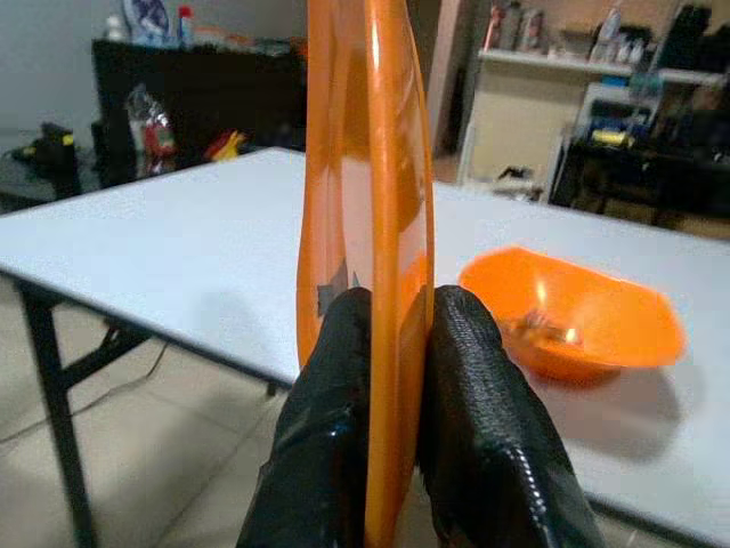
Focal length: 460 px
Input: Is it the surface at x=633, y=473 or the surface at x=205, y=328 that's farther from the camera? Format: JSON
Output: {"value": "surface at x=205, y=328"}
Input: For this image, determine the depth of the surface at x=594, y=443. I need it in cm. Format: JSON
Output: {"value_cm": 31.8}
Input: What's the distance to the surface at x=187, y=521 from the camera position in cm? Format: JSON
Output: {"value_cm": 87.6}
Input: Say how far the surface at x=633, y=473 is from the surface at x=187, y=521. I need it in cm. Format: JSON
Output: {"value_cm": 83.6}
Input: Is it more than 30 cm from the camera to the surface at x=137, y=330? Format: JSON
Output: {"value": true}
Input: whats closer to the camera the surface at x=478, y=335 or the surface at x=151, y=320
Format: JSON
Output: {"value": "surface at x=478, y=335"}
